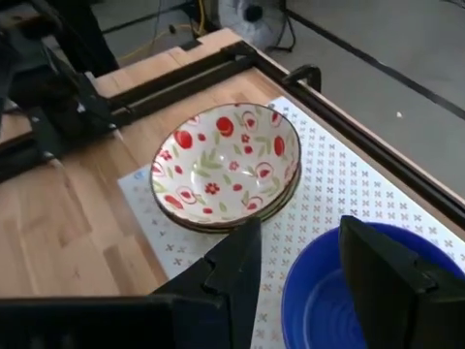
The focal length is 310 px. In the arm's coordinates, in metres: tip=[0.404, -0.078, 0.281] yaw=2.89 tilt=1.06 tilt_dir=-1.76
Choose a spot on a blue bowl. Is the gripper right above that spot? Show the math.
Blue bowl: pixel (324, 299)
Where the gripper would land: (310, 331)
Error right in the picture ~ 0.011 m
Error up in the picture ~ 0.022 m
Picture right, in the arm's axes = (cos(yaw), sin(yaw)) = (cos(2.89), sin(2.89)) = (-0.969, 0.249)
Picture up, in the arm's axes = (-sin(yaw), cos(yaw)) = (-0.249, -0.969)
Move = error right * picture right + error up * picture up = 0.011 * (-0.969, 0.249) + 0.022 * (-0.249, -0.969) = (-0.016, -0.019) m
Goal = tip + move = (0.404, -0.078) + (-0.016, -0.019) = (0.388, -0.097) m
Length of the move = sqrt((-0.016)**2 + (-0.019)**2) = 0.025 m
Lined up (within 0.02 m)? 0.025 >= 0.02, so no
